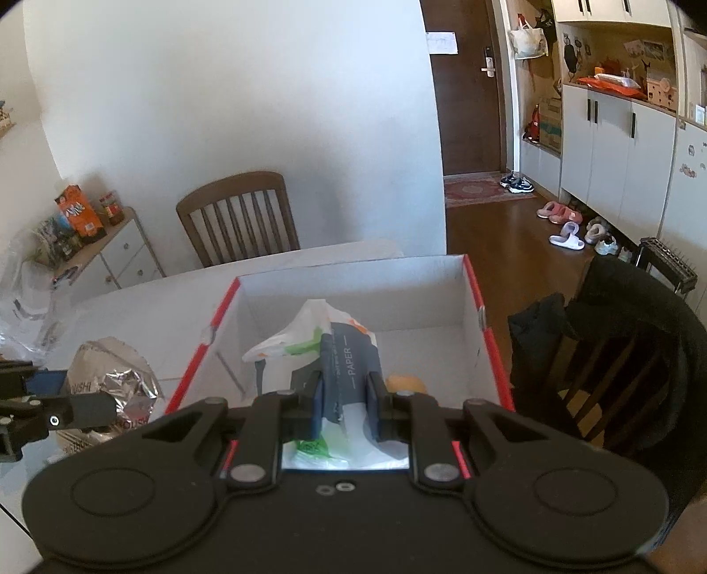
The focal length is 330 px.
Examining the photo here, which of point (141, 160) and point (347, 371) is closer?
point (347, 371)

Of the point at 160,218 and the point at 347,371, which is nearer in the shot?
the point at 347,371

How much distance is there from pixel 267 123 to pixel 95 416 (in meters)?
1.163

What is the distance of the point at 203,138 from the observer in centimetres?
104.1

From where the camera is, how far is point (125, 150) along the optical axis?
3.301 feet

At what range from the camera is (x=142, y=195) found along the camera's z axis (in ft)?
3.750

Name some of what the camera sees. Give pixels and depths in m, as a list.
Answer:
- open red shoebox (480, 309): 0.277 m

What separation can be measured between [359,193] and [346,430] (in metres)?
1.204

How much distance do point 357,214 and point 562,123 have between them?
5.712 feet

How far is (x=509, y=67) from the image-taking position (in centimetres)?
194.5

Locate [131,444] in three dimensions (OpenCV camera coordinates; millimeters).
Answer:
(-46, 31, 55)

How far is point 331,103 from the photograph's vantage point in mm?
1007

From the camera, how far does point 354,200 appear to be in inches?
49.30

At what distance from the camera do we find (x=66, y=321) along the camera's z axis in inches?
24.23

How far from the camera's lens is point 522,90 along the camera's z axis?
204.1 centimetres

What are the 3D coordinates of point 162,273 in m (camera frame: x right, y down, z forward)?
(-0.864, -0.135, 1.369)

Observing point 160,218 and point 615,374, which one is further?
point 160,218

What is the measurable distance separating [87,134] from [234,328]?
1325mm
